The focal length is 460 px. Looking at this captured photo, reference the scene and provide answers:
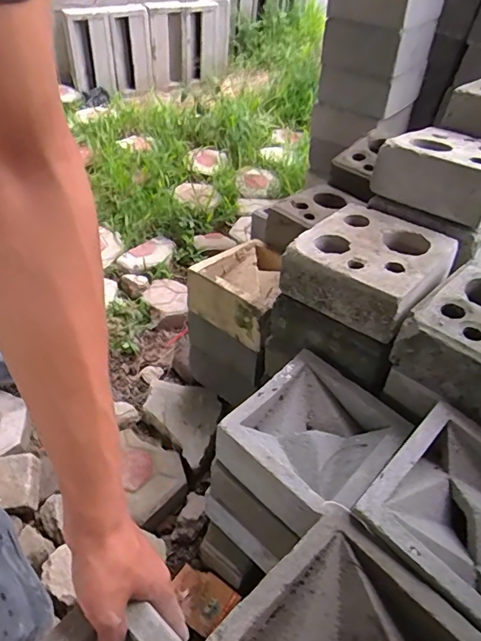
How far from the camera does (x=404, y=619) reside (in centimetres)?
46.6

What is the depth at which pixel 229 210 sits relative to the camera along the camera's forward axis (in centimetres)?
161.2

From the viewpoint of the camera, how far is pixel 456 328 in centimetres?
60.9

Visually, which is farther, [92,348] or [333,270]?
[333,270]

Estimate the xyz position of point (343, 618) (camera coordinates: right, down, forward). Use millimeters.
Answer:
(105, 306, 475)

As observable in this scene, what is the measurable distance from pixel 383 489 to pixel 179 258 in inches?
42.98

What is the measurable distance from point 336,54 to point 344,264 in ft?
2.22

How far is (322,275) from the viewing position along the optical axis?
68.0 cm

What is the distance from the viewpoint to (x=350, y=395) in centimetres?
68.9

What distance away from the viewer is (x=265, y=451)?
0.62 meters

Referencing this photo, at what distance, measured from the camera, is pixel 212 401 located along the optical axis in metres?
1.03

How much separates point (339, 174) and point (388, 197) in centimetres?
25.1

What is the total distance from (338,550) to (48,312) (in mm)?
397

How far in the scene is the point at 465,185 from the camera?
72.5 cm

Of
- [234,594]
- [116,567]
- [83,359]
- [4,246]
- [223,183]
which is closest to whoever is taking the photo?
[4,246]

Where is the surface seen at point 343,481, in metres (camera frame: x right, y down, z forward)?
(0.140, 0.219, 0.631)

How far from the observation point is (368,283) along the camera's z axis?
0.64m

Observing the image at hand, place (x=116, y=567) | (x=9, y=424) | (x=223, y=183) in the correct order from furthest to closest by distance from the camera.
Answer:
(x=223, y=183)
(x=9, y=424)
(x=116, y=567)

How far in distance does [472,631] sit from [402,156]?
653mm

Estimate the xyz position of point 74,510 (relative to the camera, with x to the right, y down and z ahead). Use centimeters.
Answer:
(-11.8, 13.6, 33.1)

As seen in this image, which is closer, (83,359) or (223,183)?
(83,359)

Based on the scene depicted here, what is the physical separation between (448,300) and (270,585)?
44.3cm

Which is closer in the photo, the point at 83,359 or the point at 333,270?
the point at 83,359
